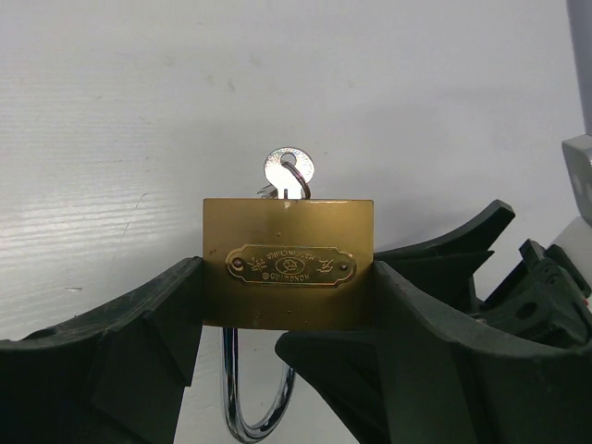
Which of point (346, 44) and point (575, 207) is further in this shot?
point (575, 207)

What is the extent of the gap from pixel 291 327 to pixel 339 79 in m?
0.253

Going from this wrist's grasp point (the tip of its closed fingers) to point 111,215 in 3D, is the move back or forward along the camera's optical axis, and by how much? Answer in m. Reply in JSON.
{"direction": "forward", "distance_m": 0.092}

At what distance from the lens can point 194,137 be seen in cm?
26.7

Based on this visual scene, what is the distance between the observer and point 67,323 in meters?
0.082

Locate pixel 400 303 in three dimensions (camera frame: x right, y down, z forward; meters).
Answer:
(0.028, 0.022, 0.100)

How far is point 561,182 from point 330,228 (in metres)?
0.449

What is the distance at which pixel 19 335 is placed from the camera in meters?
0.217

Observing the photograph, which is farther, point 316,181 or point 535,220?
point 535,220

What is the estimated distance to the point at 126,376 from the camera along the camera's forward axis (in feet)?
0.255

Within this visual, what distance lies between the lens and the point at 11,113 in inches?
8.73

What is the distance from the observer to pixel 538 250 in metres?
0.187

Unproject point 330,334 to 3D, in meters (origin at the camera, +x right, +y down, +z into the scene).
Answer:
(0.014, 0.050, 0.167)

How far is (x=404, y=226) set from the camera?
34.3 centimetres

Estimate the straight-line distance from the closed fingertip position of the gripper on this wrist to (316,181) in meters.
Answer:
0.167

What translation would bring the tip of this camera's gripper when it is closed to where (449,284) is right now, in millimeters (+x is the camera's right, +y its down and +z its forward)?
(99, 21, 79)

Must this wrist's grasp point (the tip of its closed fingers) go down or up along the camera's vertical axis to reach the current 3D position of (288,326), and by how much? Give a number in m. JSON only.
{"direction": "down", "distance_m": 0.022}

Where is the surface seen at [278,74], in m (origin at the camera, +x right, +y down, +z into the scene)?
(-0.017, -0.125, 0.298)

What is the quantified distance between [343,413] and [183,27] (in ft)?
0.910

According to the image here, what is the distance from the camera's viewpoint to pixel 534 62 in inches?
17.40

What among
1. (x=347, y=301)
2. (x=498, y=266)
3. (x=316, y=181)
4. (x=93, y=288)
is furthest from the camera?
(x=498, y=266)

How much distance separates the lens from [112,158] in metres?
0.243

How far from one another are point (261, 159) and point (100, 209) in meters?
0.120

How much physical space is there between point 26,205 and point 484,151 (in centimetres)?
41.6

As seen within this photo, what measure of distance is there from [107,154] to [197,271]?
0.524 ft

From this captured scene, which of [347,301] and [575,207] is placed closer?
[347,301]

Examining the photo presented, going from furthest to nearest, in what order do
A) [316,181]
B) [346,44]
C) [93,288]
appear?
[346,44], [316,181], [93,288]
